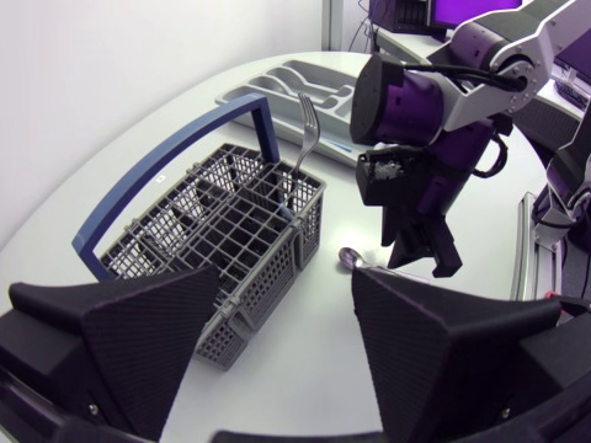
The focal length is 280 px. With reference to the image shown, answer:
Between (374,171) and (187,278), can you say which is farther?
(374,171)

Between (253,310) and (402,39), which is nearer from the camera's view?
(253,310)

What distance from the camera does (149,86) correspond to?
0.615 metres

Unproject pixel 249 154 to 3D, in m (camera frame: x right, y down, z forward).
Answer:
(-0.056, -0.081, 0.328)

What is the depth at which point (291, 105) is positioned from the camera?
539 millimetres

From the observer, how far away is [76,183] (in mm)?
489

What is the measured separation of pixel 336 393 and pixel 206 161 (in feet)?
1.007

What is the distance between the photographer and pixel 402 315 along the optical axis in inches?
2.52

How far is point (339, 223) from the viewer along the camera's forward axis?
404mm

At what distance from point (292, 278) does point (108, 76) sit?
0.632 metres

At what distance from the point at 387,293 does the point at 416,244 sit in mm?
188

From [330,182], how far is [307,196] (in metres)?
0.154

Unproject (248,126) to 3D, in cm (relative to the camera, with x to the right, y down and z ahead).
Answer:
(-10.1, -20.0, 56.0)

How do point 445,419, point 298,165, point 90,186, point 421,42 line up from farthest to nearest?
point 421,42 → point 90,186 → point 298,165 → point 445,419

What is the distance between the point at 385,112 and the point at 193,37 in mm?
753

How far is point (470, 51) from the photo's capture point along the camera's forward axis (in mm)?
144

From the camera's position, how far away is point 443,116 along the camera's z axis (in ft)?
0.550

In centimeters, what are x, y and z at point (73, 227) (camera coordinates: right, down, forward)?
(-43.0, 2.0, 41.5)

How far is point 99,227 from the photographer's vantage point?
5.87 inches

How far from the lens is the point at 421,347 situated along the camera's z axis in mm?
52

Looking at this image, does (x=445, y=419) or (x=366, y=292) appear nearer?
(x=445, y=419)

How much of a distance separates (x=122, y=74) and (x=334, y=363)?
0.747 metres

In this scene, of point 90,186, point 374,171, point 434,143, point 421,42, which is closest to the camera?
point 434,143
